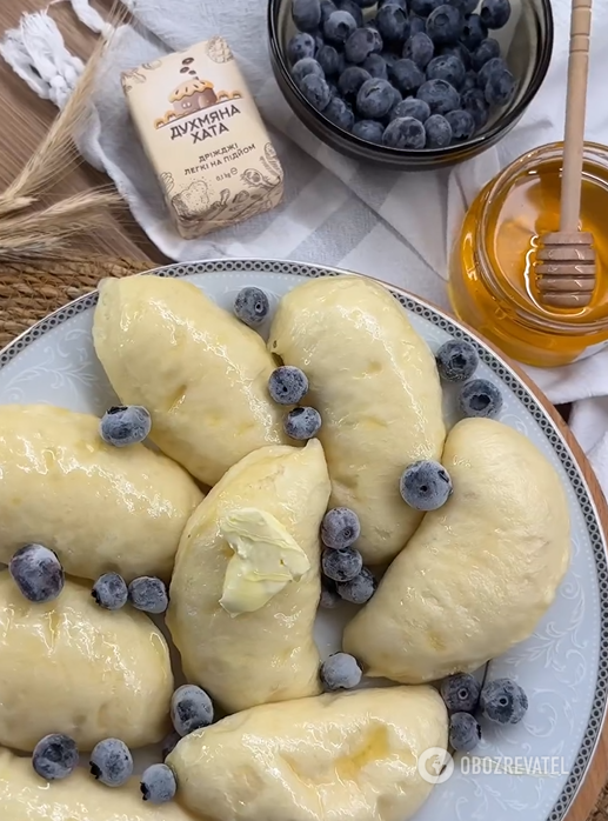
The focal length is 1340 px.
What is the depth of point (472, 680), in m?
0.48
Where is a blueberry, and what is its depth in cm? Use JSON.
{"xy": [37, 573], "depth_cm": 44.6}
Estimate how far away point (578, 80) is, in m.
0.52
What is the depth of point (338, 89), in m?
0.54
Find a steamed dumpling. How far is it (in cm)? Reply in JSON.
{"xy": [365, 399], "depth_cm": 47.3}
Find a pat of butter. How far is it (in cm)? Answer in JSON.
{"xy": [258, 560], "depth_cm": 43.8}
